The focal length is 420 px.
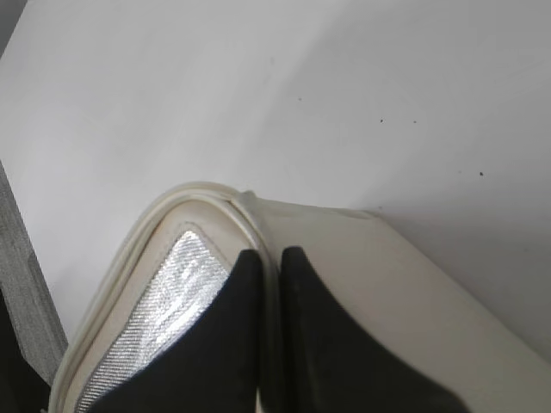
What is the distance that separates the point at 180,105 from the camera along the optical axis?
383mm

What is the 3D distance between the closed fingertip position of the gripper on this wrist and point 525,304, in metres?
0.15

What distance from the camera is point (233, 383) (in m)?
0.06

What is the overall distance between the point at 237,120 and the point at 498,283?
0.22 metres

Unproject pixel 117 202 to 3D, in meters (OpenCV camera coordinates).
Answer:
(-0.166, 0.012, 0.440)

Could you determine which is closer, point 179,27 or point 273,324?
point 273,324

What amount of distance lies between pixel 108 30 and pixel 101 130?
0.355ft

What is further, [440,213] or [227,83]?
[227,83]

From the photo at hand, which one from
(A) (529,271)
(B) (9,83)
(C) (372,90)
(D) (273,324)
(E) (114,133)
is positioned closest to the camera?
(D) (273,324)

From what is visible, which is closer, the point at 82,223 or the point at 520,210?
the point at 520,210

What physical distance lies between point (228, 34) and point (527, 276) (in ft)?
0.90

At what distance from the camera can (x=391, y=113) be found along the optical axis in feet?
0.85

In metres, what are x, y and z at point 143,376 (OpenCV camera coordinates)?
(-0.020, 0.028, 0.063)

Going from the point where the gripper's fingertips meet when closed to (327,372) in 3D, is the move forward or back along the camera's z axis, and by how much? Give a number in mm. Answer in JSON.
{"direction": "back", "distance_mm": 57}

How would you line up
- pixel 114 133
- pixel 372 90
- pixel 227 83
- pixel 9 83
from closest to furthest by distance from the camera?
1. pixel 372 90
2. pixel 227 83
3. pixel 114 133
4. pixel 9 83

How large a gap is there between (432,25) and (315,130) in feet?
0.31

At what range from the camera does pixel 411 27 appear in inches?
10.02

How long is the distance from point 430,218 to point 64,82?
47.1 centimetres

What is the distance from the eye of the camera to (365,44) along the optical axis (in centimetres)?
27.3

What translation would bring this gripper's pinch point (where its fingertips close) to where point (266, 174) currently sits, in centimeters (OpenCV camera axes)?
(-0.7, -3.8, 19.5)

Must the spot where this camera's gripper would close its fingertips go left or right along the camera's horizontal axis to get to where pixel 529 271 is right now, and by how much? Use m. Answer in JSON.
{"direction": "right", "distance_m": 0.124}

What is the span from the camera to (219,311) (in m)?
0.08

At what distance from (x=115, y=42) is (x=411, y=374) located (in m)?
0.47

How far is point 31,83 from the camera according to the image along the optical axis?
1.902 feet

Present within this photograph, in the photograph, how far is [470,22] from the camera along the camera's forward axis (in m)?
0.23

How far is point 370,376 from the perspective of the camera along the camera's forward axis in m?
0.06

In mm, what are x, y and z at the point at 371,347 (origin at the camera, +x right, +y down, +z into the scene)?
(16, 26, 72)
